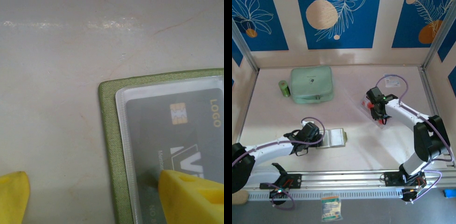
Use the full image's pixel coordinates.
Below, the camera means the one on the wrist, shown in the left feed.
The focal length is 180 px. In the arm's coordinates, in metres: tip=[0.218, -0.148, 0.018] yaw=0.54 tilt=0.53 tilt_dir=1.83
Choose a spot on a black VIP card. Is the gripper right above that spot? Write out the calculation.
Black VIP card: pixel (183, 135)
Going straight down, the gripper lands at: (91, 177)
Offset right in the image ≈ 0.050 m
Offset up in the image ≈ 0.021 m
Image right, in the arm's axes = (cos(yaw), sin(yaw)) = (cos(0.54), sin(0.54)) = (0.858, 0.514)
Image up, in the arm's axes = (-sin(yaw), cos(yaw)) = (-0.514, 0.858)
Move = offset right · image right + offset up · image up = 0.050 · (0.858, 0.514) + 0.021 · (-0.514, 0.858) = (0.032, 0.044) m
New position = tip + move = (0.218, -0.148) + (0.032, 0.044) = (0.250, -0.104) m
Distance to move = √(0.032² + 0.044²) = 0.054 m
Lined up (within 0.02 m)? 0.054 ≥ 0.02, so no
